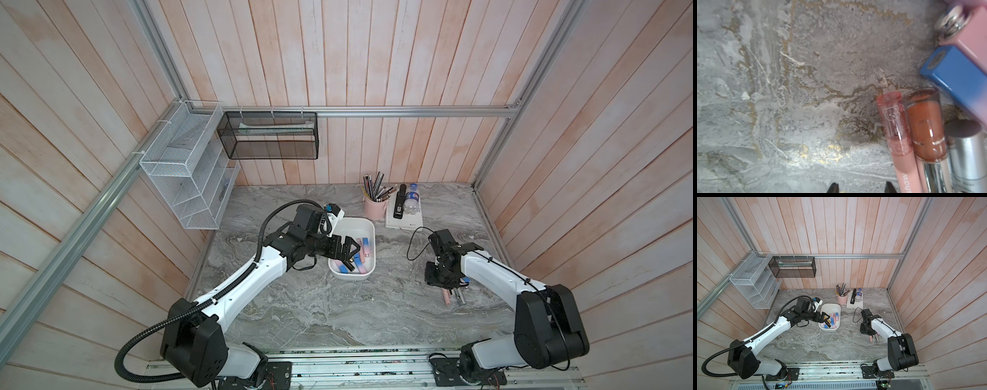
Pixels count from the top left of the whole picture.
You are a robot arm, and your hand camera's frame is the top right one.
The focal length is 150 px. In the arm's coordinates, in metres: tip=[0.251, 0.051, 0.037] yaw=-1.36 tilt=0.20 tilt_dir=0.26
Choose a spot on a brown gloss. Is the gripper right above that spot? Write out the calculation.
Brown gloss: at (926, 135)
Going straight down, the gripper lands at: (864, 161)
Error right in the image ≈ 0.042 m
Error up in the image ≈ 0.032 m
Image right, in the arm's axes = (cos(yaw), sin(yaw)) = (cos(-1.36), sin(-1.36)) = (0.209, -0.978)
Image up, in the arm's axes = (-sin(yaw), cos(yaw)) = (0.978, 0.209)
Move = error right · image right + error up · image up = 0.042 · (0.209, -0.978) + 0.032 · (0.978, 0.209) = (0.040, -0.034) m
Goal = tip + move = (0.251, 0.051) + (0.040, -0.034) = (0.291, 0.017) m
Length of the move = √(0.040² + (-0.034)²) = 0.052 m
Lined up (within 0.02 m)? 0.052 ≥ 0.02, so no
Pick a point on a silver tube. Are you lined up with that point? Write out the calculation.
Silver tube: at (969, 167)
Going straight down, the gripper lands at: (864, 161)
Error right in the image ≈ 0.076 m
Error up in the image ≈ 0.008 m (measured in the arm's xy plane; from this camera angle, the point appears below the landing spot)
Image right, in the arm's axes = (cos(yaw), sin(yaw)) = (cos(-1.36), sin(-1.36)) = (0.209, -0.978)
Image up, in the arm's axes = (-sin(yaw), cos(yaw)) = (0.978, 0.209)
Move = error right · image right + error up · image up = 0.076 · (0.209, -0.978) + 0.008 · (0.978, 0.209) = (0.024, -0.073) m
Goal = tip + move = (0.251, 0.051) + (0.024, -0.073) = (0.275, -0.022) m
Length of the move = √(0.024² + (-0.073)²) = 0.077 m
Lined up (within 0.02 m)? 0.077 ≥ 0.02, so no
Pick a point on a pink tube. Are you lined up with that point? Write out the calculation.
Pink tube: at (902, 151)
Going straight down, the gripper lands at: (864, 161)
Error right in the image ≈ 0.027 m
Error up in the image ≈ 0.019 m
Image right, in the arm's axes = (cos(yaw), sin(yaw)) = (cos(-1.36), sin(-1.36)) = (0.209, -0.978)
Image up, in the arm's axes = (-sin(yaw), cos(yaw)) = (0.978, 0.209)
Move = error right · image right + error up · image up = 0.027 · (0.209, -0.978) + 0.019 · (0.978, 0.209) = (0.024, -0.022) m
Goal = tip + move = (0.251, 0.051) + (0.024, -0.022) = (0.275, 0.029) m
Length of the move = √(0.024² + (-0.022)²) = 0.033 m
Lined up (within 0.02 m)? 0.033 ≥ 0.02, so no
